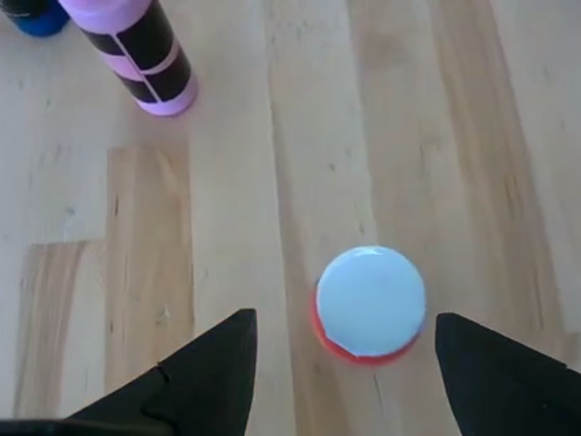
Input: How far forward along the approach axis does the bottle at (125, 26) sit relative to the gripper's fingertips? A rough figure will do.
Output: 9 cm.
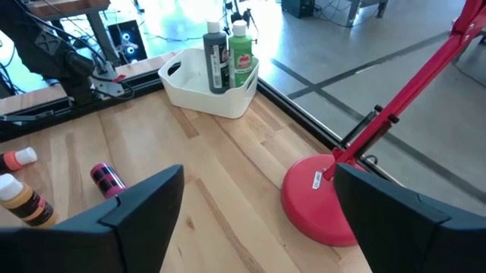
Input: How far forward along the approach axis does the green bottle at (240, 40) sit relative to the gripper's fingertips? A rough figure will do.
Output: 42 cm.
